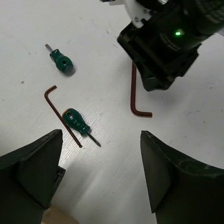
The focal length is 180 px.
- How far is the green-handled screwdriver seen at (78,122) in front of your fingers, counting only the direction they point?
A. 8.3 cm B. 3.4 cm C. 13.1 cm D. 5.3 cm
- C
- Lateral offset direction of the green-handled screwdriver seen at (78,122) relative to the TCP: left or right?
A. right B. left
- B
